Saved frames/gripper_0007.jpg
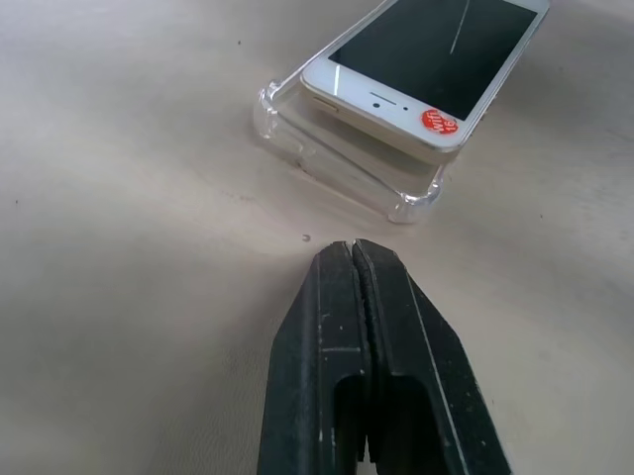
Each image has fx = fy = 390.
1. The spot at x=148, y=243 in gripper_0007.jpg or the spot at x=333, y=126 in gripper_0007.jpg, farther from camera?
spot at x=333, y=126 in gripper_0007.jpg
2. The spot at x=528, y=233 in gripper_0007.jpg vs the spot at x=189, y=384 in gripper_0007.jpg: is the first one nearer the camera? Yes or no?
No
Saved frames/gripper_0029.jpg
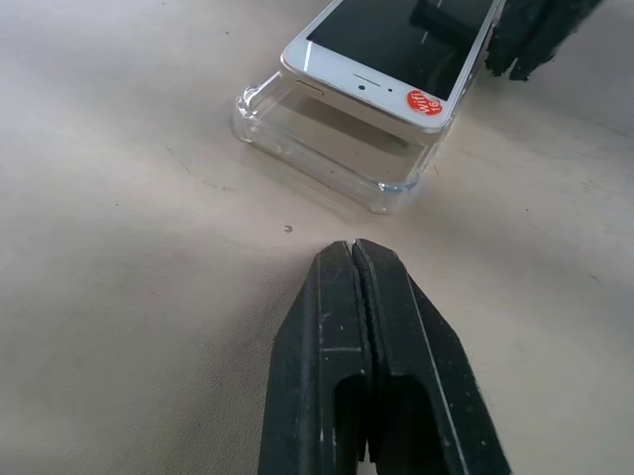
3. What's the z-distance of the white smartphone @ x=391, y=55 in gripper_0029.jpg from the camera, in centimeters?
12.2
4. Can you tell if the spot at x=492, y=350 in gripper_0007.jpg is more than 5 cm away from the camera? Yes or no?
Yes
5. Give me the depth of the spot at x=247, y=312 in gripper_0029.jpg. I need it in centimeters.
8.7
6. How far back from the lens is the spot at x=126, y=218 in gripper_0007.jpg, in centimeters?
9.9
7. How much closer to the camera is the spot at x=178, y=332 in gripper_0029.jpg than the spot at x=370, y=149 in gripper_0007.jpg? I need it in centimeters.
3.2
